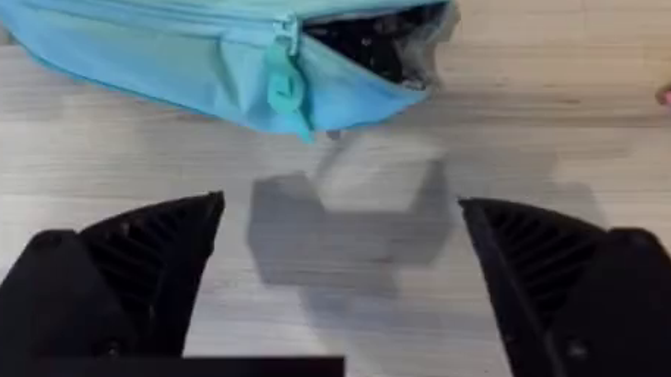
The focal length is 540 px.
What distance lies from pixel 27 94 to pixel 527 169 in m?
0.297

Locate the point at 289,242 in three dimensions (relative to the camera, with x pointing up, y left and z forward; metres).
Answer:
(-0.031, 0.026, 0.306)

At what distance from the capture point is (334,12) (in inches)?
8.22

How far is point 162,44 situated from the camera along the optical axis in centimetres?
23.2

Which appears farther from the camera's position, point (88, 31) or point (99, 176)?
point (99, 176)

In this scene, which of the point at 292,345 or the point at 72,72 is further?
the point at 292,345

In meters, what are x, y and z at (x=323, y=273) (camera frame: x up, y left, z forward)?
(-0.048, 0.007, 0.304)

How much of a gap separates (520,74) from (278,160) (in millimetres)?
139

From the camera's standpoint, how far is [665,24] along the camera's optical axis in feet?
0.875

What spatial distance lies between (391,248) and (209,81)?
0.436 ft

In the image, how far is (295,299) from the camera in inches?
12.13

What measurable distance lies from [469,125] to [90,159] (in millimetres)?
222

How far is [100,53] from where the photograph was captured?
0.237 meters

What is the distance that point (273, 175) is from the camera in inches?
12.01

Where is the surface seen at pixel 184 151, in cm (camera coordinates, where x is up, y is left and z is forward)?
(2.2, 8.8, 31.3)

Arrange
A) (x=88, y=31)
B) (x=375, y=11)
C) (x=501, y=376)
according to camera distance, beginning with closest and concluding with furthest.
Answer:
(x=375, y=11)
(x=88, y=31)
(x=501, y=376)

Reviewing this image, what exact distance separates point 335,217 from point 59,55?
0.526ft

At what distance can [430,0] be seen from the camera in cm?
21.7

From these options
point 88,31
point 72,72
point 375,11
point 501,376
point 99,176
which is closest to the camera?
point 375,11

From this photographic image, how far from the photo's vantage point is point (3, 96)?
329 millimetres

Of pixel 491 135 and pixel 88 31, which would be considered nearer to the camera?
pixel 88 31

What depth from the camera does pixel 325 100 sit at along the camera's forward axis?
230 mm

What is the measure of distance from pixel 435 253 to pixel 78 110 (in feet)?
0.741
